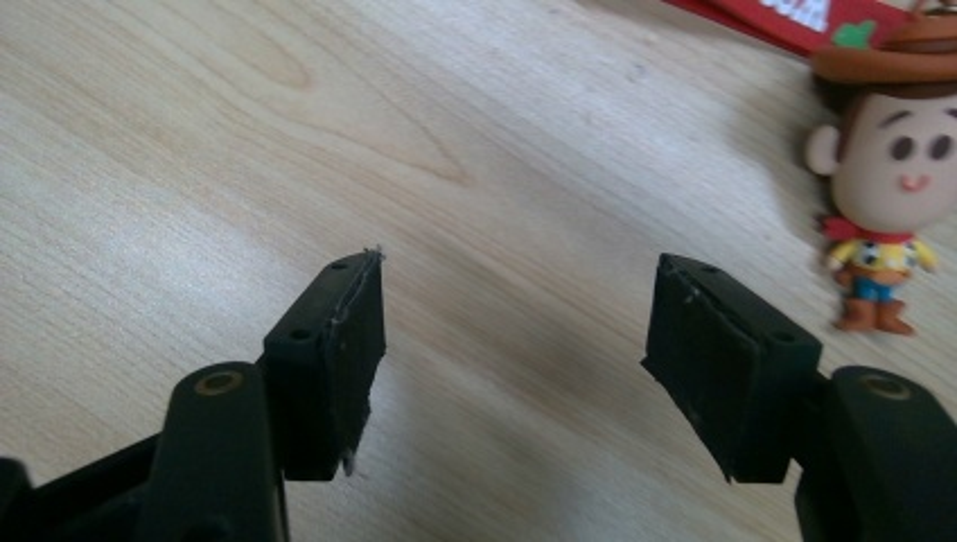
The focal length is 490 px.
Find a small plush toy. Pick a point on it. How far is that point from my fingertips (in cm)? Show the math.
Where the fingertips would meet: at (516, 299), depth ≈ 11.2 cm
Small plush toy: at (885, 156), depth ≈ 10.9 cm
Ahead = object depth - fingertip depth = 10.9 - 11.2 = -0.3 cm
Right of the fingertips ≈ 8.3 cm
Down from the fingertips ≈ -3.2 cm
Total distance = √(ahead² + right² + down²) = √((-0.3)² + 8.3² + (-3.2)²) = 8.9 cm
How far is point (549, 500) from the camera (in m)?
0.127
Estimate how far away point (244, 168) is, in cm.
12.9
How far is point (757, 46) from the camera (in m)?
0.128
